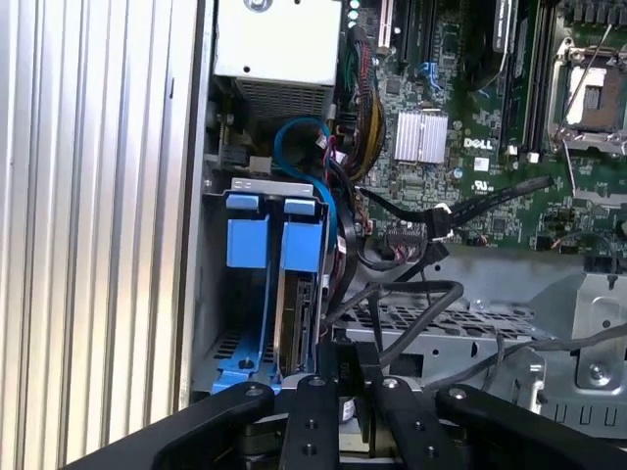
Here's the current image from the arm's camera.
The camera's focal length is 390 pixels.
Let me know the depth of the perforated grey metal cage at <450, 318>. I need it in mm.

~327 millimeters.

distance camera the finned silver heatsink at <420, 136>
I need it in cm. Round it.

~34 centimeters.

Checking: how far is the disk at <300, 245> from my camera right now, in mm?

~211 millimeters.

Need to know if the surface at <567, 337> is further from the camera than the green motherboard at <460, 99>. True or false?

False.

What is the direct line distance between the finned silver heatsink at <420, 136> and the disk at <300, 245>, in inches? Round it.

~7 inches.

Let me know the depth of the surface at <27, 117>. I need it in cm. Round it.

~35 centimeters.

